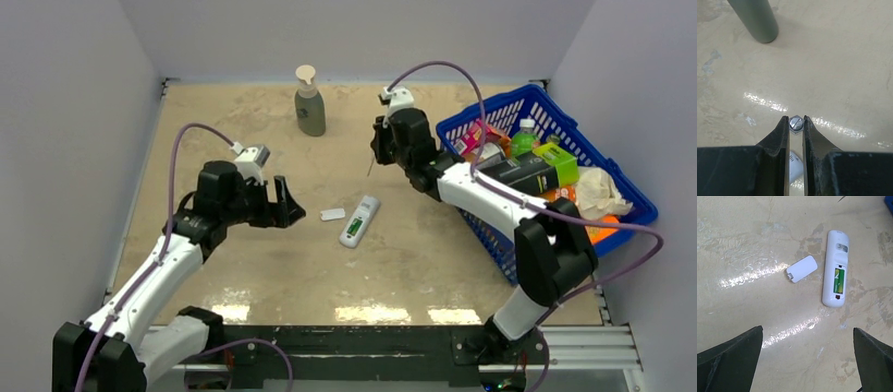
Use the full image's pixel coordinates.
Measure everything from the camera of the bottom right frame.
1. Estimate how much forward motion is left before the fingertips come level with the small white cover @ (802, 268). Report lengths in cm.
Approximately 15.4 cm.
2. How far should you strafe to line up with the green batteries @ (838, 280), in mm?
I'd say 49 mm to the right.
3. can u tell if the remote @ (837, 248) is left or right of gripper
The remote @ (837, 248)? right.
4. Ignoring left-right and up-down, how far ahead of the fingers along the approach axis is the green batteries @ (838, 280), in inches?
Something like 6.0 in.
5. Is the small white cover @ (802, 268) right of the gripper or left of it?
Easy: left.
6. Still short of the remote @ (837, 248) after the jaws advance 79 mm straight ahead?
yep
